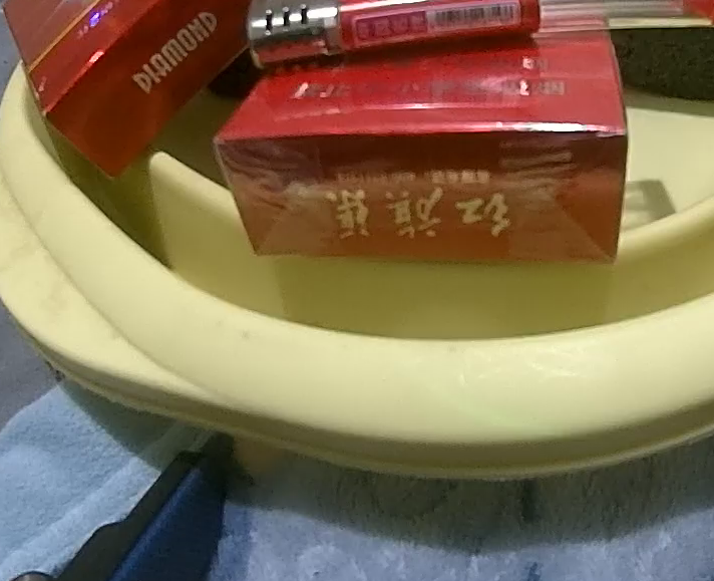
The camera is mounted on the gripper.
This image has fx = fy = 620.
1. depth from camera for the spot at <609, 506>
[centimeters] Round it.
Around 9 centimeters.
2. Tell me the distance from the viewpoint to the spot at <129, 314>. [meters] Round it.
I'd estimate 0.09 meters.
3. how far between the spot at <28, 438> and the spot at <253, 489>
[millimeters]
Approximately 51 millimeters.
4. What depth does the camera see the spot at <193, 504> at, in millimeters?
Its depth is about 98 millimeters.
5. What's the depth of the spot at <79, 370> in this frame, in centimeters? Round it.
Looks like 9 centimeters.
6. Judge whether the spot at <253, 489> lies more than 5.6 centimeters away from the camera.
Yes.
